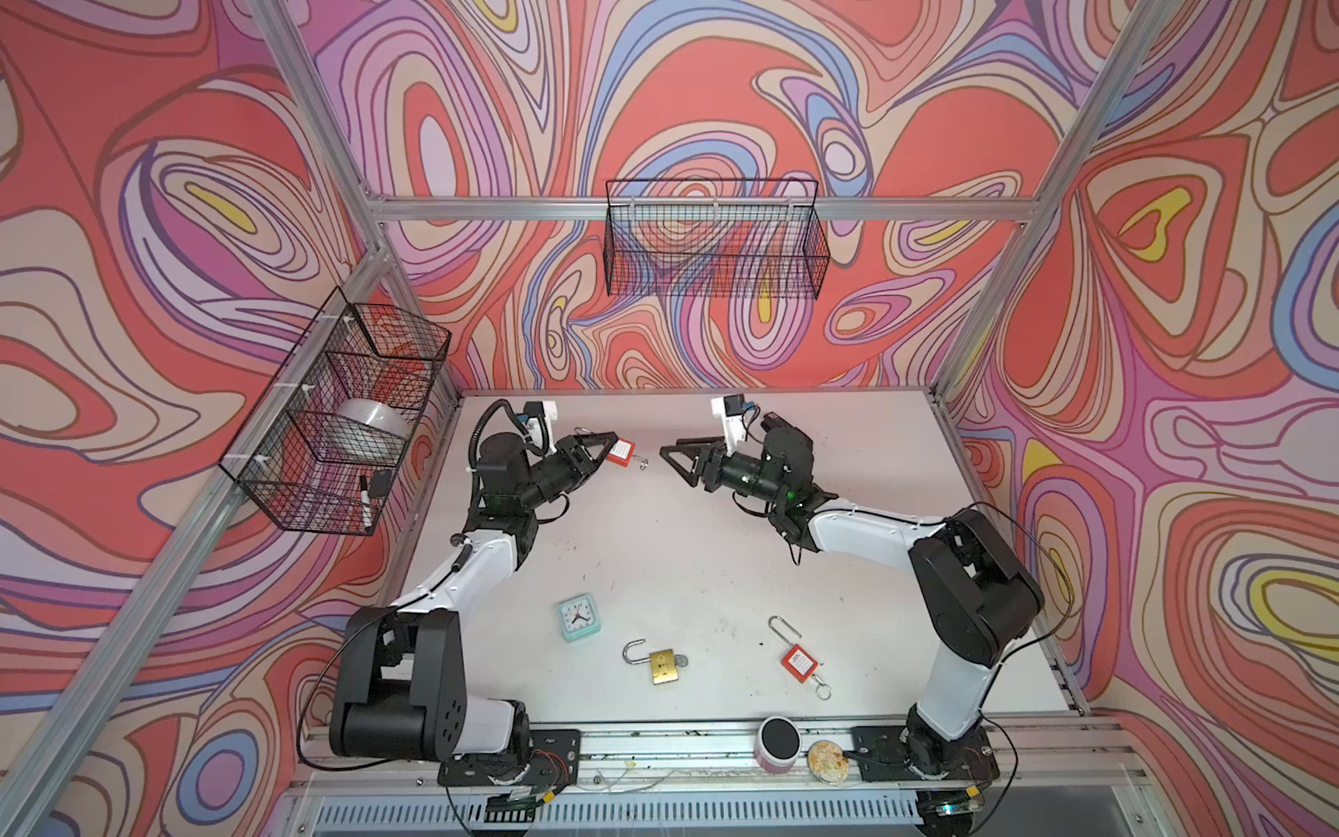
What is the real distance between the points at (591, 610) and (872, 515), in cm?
49.3
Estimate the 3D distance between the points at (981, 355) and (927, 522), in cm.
76.8
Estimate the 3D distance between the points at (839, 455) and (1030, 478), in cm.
35.2
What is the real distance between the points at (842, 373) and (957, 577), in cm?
83.7
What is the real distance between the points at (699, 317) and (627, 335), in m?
0.168
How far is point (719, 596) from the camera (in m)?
0.912
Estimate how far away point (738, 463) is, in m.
0.772
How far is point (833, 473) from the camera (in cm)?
110.7
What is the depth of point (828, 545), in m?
0.671
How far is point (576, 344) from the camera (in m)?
1.177
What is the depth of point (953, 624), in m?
0.506
